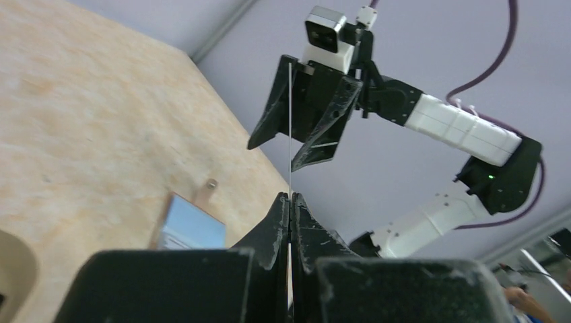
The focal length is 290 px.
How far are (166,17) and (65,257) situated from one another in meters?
0.69

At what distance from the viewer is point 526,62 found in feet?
2.29

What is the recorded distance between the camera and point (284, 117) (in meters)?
0.38

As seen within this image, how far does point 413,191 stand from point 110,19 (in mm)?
879

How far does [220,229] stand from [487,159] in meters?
0.43

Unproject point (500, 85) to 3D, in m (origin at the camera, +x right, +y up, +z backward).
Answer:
(0.526, 0.191, -0.719)

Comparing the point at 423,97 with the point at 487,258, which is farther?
the point at 487,258

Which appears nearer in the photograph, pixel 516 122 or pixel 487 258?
pixel 516 122

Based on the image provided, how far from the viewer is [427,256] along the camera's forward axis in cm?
80.9

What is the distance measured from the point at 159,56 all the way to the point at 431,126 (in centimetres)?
65.3

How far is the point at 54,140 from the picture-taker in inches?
13.13

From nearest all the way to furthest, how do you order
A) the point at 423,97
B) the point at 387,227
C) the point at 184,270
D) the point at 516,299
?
the point at 184,270, the point at 423,97, the point at 387,227, the point at 516,299

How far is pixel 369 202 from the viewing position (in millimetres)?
873

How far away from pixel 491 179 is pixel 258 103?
0.67m

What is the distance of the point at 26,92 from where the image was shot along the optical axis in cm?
34.6

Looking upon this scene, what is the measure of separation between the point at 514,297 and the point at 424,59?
848 millimetres

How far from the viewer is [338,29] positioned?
1.011 ft

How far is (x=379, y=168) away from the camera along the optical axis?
0.85 metres

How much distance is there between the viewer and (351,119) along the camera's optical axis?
2.817ft

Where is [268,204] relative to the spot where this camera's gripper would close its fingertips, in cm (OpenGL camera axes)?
(-5.1, -7.9, -52.4)

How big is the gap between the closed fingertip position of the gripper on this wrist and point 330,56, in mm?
246

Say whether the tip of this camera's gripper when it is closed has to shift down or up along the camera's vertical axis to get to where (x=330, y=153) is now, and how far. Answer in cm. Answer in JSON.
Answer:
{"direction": "up", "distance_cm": 2.9}

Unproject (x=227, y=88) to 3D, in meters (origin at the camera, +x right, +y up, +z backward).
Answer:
(-0.208, 0.242, -0.960)

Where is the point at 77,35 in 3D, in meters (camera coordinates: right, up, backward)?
(-0.375, 0.222, -0.505)

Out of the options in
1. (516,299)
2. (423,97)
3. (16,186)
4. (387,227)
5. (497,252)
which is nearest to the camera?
(16,186)

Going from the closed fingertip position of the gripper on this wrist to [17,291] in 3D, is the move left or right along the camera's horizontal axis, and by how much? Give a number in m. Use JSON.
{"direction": "left", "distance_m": 0.194}

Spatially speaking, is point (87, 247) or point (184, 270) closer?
point (184, 270)
